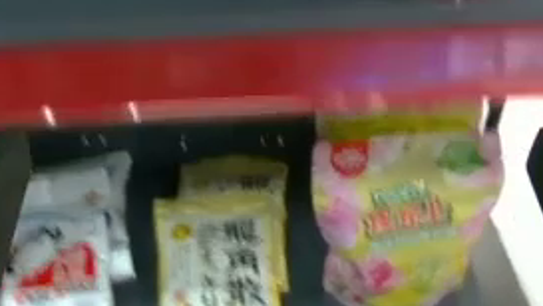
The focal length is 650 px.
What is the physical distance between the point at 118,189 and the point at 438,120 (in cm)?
36.9

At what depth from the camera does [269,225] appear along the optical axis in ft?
2.403

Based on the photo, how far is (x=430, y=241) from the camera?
2.098 feet

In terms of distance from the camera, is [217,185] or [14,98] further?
[217,185]

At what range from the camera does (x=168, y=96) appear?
0.345 m

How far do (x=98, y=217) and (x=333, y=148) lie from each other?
0.933ft

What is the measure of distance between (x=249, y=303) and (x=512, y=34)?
42.6 cm

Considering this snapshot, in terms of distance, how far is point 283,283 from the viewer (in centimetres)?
72.0

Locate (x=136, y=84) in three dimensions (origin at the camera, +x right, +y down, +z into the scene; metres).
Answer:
(-0.073, -0.036, 0.343)

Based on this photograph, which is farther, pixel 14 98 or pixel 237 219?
pixel 237 219

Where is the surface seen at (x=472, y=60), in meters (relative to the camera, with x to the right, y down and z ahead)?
(0.103, -0.048, 0.349)

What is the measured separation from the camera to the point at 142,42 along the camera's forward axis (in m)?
0.336

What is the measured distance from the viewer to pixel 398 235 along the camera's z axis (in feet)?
2.064

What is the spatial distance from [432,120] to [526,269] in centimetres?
75.9

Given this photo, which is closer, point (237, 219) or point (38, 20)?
point (38, 20)

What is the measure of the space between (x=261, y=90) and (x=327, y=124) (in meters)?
0.338

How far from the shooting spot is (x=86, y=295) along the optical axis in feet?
2.218

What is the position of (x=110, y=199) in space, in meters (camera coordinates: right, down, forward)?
(-0.188, 0.055, 0.739)

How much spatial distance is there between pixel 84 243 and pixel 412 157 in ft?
1.180

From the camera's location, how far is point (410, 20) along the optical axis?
342 millimetres

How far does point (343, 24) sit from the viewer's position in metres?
0.339
